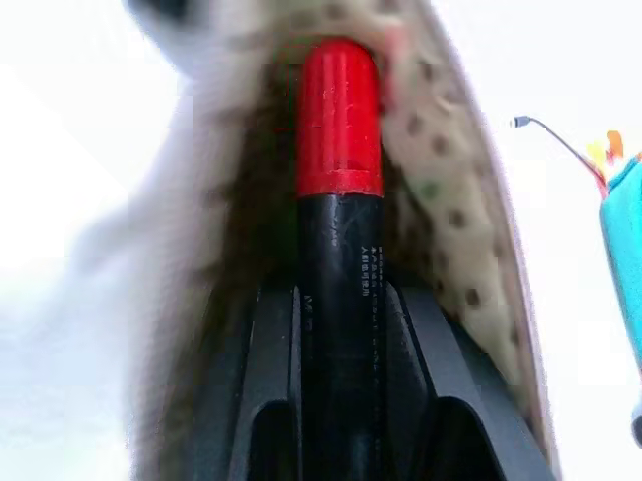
### Between the red-and-black marker located at (340,200) and the point at (95,446), how much farther out is the latter?
approximately 4cm

### Tell me the distance from the viewpoint to the point at (395,279).
approximately 8cm

### Distance of the point at (402,28) from the lens?
approximately 8cm

### Please tell me the depth of the point at (312,116) as seen from the camera.
approximately 8cm

### i need the depth for the point at (474,347)
approximately 7cm

